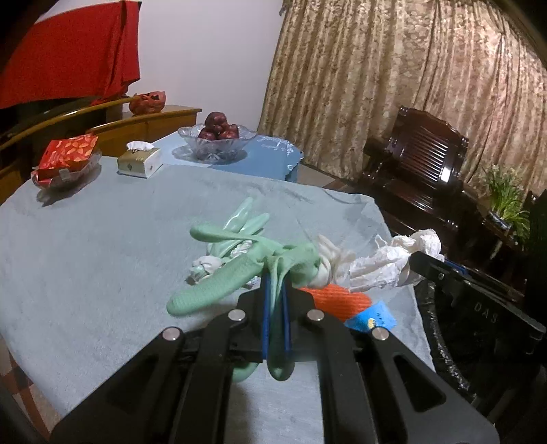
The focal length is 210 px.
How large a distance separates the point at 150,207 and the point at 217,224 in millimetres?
157

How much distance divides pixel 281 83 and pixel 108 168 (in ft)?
7.375

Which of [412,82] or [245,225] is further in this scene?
[412,82]

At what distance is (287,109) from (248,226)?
2.299 m

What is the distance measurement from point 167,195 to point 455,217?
4.831 ft

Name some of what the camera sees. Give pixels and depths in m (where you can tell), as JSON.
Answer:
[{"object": "fruit bowl", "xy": [217, 144], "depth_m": 0.567}, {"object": "tissue box", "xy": [138, 164], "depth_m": 0.451}, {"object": "green rubber glove", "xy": [239, 270], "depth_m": 0.118}, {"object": "red packet", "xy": [67, 155]}, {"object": "small tissue ball", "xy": [203, 266], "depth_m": 0.248}, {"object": "grey tablecloth", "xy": [103, 239], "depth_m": 0.281}]

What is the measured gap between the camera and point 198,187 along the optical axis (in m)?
0.467

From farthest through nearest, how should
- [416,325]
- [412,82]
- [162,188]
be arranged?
[412,82], [162,188], [416,325]

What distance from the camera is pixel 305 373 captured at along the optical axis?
0.616 feet

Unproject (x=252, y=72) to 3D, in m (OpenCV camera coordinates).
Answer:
(-0.255, -1.692, 1.886)

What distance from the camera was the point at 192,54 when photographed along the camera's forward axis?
4.083ft

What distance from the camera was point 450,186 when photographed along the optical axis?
124.4 cm

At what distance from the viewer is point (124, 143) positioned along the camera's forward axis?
0.924m

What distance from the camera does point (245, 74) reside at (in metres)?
1.838

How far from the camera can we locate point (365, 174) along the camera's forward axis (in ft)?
4.117

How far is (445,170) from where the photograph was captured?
4.189ft

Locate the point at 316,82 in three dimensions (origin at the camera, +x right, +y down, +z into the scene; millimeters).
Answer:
(433, -1516, 1844)

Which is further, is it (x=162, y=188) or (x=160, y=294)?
(x=162, y=188)
